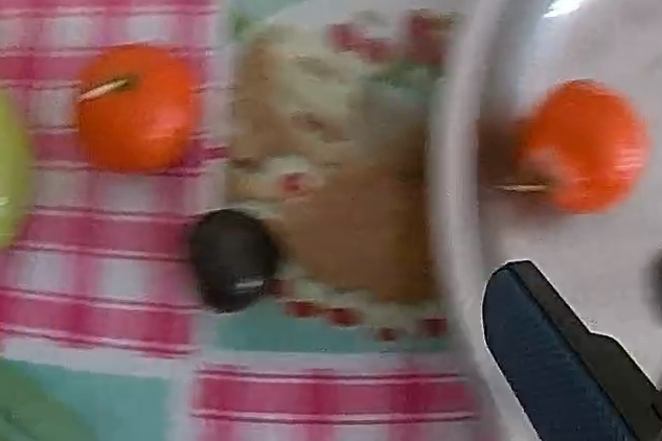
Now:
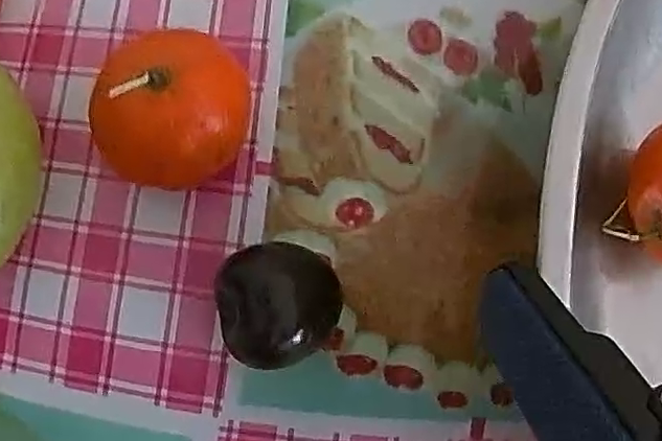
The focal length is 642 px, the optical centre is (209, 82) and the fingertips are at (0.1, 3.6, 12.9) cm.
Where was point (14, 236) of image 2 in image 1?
[13, 226]
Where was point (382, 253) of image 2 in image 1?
[319, 215]
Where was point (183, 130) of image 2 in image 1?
[147, 127]
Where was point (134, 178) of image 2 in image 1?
[109, 169]
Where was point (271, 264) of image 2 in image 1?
[226, 230]
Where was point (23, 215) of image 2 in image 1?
[19, 208]
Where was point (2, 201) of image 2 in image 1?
[1, 197]
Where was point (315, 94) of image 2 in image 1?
[257, 89]
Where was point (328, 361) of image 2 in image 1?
[281, 306]
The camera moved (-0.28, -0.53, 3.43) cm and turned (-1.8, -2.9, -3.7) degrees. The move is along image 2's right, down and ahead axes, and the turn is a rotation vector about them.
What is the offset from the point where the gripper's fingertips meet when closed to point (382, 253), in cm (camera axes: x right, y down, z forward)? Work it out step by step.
In image 1: (319, 215)
Lens distortion: too large to triangulate
Estimated depth ≈ 14.2 cm
Right of the camera ≈ 4.0 cm
Down from the camera ≈ 4.0 cm
Offset = (right, down, depth) - fingertips = (4.0, 4.0, 14.2) - (0.1, 3.6, 12.9) = (3.9, 0.4, 1.3) cm
Between the fingers? maybe
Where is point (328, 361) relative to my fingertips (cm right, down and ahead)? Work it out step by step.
In image 1: (281, 306)
Lens distortion: too large to triangulate
Estimated depth ≈ 13.5 cm
Right of the camera ≈ 2.7 cm
Down from the camera ≈ 6.4 cm
Offset = (right, down, depth) - fingertips = (2.7, 6.4, 13.5) - (0.1, 3.6, 12.9) = (2.6, 2.8, 0.6) cm
Between the fingers? no
